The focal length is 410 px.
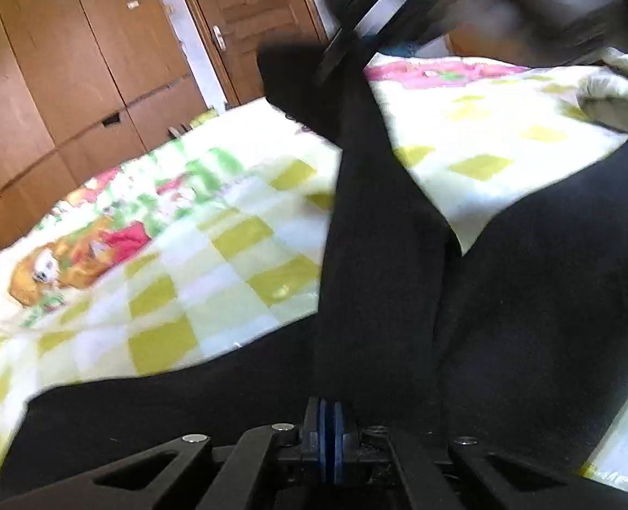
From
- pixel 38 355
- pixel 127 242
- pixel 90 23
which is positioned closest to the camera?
pixel 38 355

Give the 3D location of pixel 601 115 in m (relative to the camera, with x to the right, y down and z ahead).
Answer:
(0.340, -0.184, 0.383)

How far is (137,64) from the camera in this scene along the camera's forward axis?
1.838 meters

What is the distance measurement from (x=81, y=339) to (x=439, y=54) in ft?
7.585

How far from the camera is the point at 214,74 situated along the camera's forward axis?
8.289 ft

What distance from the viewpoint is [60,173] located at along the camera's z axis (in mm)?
1812

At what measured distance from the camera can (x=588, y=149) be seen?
0.344 metres

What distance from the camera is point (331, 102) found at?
27.2 cm

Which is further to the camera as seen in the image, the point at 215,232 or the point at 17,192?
the point at 17,192

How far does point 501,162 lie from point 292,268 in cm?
23.2

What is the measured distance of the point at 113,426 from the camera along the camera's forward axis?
0.638ft

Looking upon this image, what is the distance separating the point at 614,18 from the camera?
0.127 m

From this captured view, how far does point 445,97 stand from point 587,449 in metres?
0.608

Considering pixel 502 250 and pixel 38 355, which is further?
pixel 38 355

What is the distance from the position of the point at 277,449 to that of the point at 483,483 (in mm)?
51

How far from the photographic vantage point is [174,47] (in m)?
1.911

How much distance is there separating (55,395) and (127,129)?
204.1cm

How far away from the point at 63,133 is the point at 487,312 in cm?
220.6

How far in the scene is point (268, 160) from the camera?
60.2 cm

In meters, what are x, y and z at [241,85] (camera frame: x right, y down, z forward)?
(-0.507, -1.190, 2.640)

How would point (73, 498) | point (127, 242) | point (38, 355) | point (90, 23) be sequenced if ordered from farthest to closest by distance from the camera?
1. point (90, 23)
2. point (127, 242)
3. point (38, 355)
4. point (73, 498)

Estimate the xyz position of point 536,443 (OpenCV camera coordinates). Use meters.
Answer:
(0.086, 0.070, 0.127)

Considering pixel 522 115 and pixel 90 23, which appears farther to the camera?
pixel 90 23
